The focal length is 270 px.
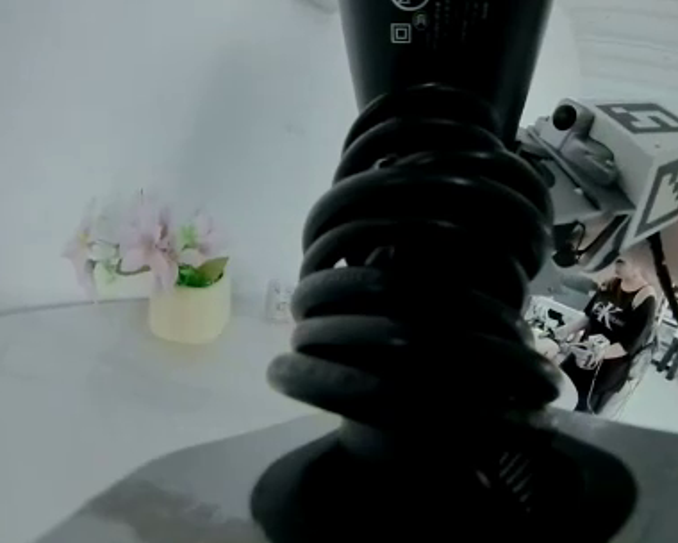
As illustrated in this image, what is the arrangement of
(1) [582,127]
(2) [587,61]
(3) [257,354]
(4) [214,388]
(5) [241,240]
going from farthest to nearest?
(2) [587,61], (5) [241,240], (3) [257,354], (4) [214,388], (1) [582,127]

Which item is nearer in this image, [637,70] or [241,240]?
[241,240]

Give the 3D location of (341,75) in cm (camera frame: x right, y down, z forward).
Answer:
(-1.6, -37.1, 45.5)

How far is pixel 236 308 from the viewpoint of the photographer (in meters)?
0.474

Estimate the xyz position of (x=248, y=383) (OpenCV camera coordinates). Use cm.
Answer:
(-11.3, 13.3, 32.8)

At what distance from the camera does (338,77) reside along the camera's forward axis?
45.4 centimetres

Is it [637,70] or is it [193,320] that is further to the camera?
[637,70]

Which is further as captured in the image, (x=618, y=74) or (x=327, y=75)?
(x=618, y=74)

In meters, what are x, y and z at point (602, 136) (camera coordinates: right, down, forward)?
(0.146, -0.080, 0.095)

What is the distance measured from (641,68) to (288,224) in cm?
241.2

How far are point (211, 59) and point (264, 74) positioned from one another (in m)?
0.087

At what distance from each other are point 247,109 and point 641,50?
7.409 ft

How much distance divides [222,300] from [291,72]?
37.9 cm

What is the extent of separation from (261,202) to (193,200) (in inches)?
4.44

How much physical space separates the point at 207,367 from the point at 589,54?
2536mm

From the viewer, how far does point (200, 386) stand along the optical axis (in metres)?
0.301

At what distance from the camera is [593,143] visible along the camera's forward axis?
0.101 metres

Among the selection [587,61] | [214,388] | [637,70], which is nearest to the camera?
[214,388]

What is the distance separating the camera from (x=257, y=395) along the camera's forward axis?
1.025 feet

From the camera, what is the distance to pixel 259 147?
0.439 meters

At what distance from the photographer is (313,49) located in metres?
0.405

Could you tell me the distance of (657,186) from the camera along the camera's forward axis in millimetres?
74

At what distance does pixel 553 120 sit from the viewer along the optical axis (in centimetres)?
12.1
